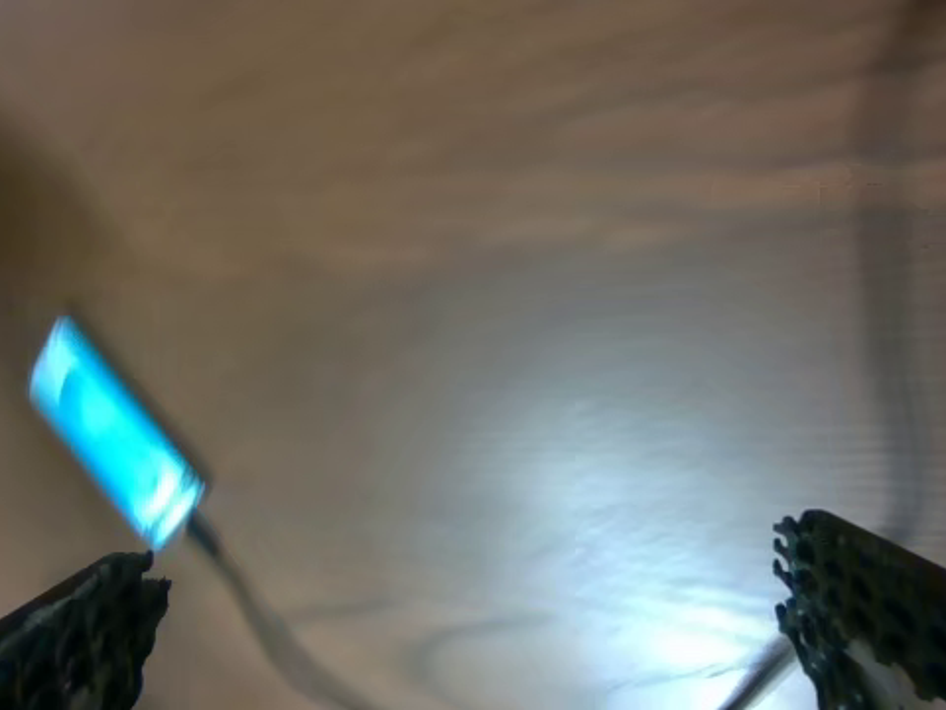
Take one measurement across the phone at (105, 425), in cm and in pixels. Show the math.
Physical span ≈ 14.4 cm
Opposite edges: (43, 347), (183, 521)
Apparent span = √((183 - 43)² + (521 - 347)²) = 223 px
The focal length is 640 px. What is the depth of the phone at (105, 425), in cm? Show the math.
Distance = focal length × physical span / apparent span = 640 × 14.4 / 223 = 41.3 cm
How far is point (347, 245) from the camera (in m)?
0.31
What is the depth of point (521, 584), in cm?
31.3
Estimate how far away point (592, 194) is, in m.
0.26
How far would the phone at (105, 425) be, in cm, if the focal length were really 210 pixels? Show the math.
Distance = focal length × physical span / apparent span = 210 × 14.4 / 223 = 13.6 cm
